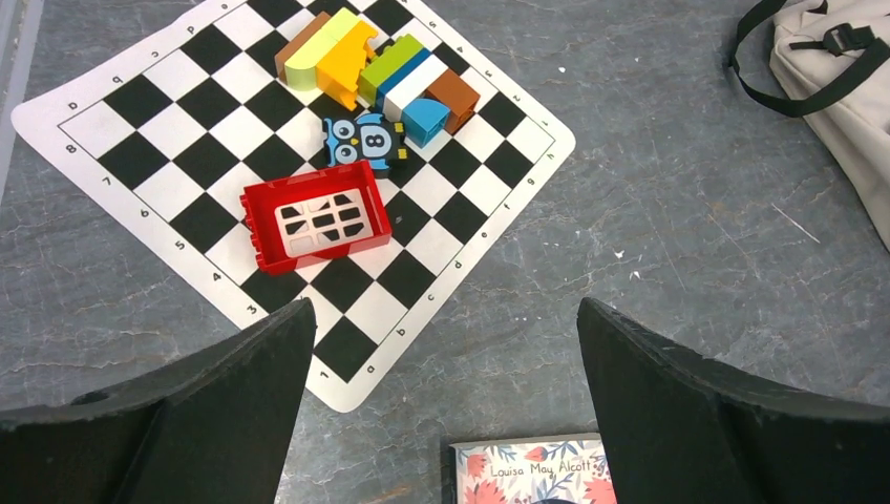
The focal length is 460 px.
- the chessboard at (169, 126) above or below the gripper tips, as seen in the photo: Above.
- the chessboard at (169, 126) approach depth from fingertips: 23.1 cm.
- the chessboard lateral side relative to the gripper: Left.
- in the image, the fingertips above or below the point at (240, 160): Below.
